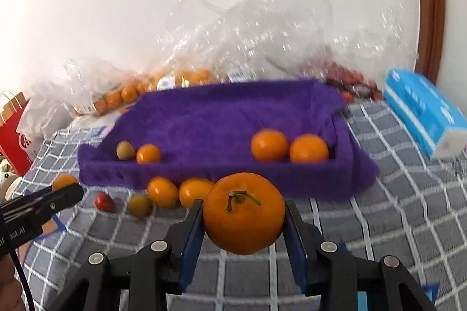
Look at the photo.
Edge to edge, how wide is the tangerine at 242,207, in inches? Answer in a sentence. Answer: To grasp the tangerine at 242,207, the gripper must open about 1.6 in.
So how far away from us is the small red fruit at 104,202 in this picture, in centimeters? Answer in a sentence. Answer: The depth of the small red fruit at 104,202 is 21.1 cm.
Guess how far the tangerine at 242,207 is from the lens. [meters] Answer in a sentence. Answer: The distance from the camera to the tangerine at 242,207 is 0.097 m.
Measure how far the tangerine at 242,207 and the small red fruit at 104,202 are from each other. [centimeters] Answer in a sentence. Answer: The segment joining the tangerine at 242,207 and the small red fruit at 104,202 has a length of 20.3 cm.
